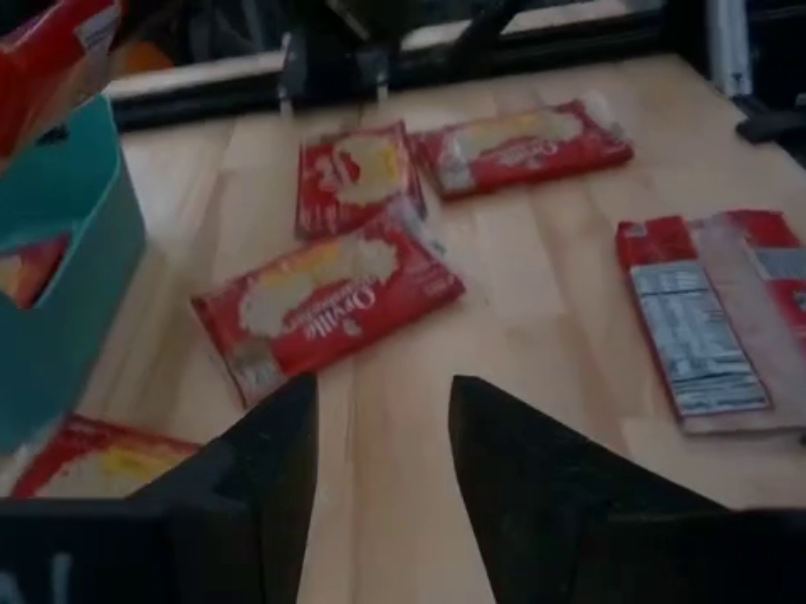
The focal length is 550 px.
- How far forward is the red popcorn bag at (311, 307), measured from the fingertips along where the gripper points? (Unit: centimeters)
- about 24.0 centimeters
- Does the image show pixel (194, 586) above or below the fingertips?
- below
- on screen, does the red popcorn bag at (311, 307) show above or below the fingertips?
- above
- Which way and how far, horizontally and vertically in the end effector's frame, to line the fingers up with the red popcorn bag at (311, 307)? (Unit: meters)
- 0.032 meters left / 0.067 meters down
